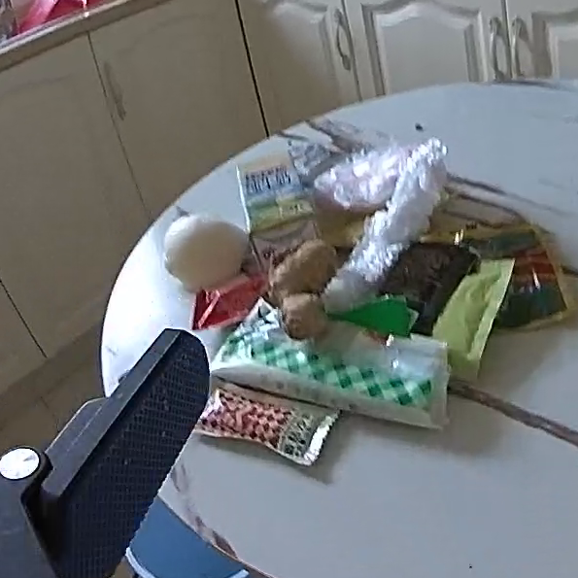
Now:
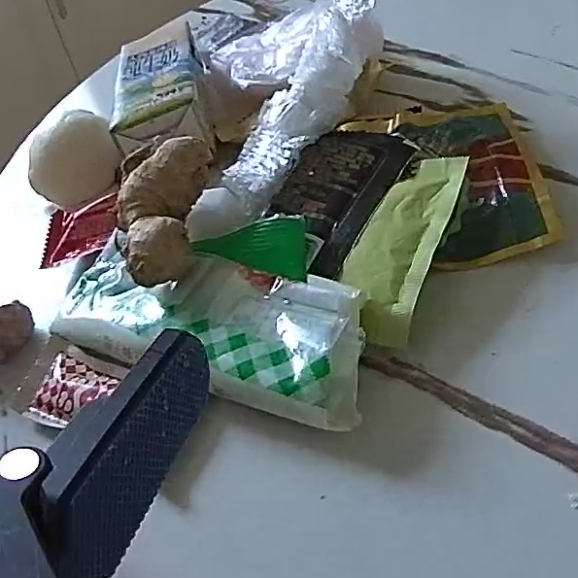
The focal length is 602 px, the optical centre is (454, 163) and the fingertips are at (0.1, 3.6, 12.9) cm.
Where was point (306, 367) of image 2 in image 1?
[416, 388]
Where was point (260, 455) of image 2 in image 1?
[377, 446]
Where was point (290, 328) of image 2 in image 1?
[403, 365]
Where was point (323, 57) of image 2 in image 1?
[413, 190]
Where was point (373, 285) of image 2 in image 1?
[454, 340]
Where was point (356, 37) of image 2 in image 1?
[434, 176]
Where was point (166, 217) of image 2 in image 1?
[311, 295]
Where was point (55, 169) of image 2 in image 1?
[192, 259]
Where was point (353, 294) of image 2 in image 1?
[443, 345]
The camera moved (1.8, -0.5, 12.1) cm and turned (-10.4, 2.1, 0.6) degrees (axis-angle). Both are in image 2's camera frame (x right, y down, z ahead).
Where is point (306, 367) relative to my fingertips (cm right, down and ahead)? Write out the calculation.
Match in image 1: (416, 388)
Lens distortion: noticeable, but triangulation still works here
Corrected for the turn = (416, 388) rotated by (10.4, -2.1, -0.6) degrees = (398, 271)
Parallax in y = 271 - 367 = -96 px
Pixels from centre = 271 - 163 = 108 px
Depth = (focal length · move down - pixels from centre · move ahead) / parallax = (602 · (-0.5) - 108 · 12.1) / (-96) = (-301 - 1306.8) / (-96) = -1607.8 / (-96) = 16.7 cm
Right of the camera ≈ -4.4 cm
Down from the camera ≈ 6.1 cm
From the fingertips = (right, down, depth) - fingertips = (-4.4, 6.1, 16.7) - (0.1, 3.6, 12.9) = (-4.5, 2.5, 3.8) cm
Would the fingertips close on that exact spot? no
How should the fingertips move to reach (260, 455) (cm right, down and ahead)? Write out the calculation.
Match in image 1: (377, 446)
Lens distortion: noticeable, but triangulation still works here
Corrected for the turn = (377, 446) rotated by (10.4, -2.1, -0.6) degrees = (362, 324)
Parallax in y = 324 - 455 = -131 px
Pixels from centre = 324 - 163 = 161 px
Depth = (focal length · move down - pixels from centre · move ahead) / parallax = (602 · (-0.5) - 161 · 12.1) / (-131) = (-301 - 1948.1) / (-131) = -2249.1 / (-131) = 17.2 cm
Right of the camera ≈ -6.3 cm
Down from the camera ≈ 9.5 cm
From the fingertips = (right, down, depth) - fingertips = (-6.3, 9.5, 17.2) - (0.1, 3.6, 12.9) = (-6.4, 5.9, 4.3) cm
Would the fingertips close on that exact spot? no
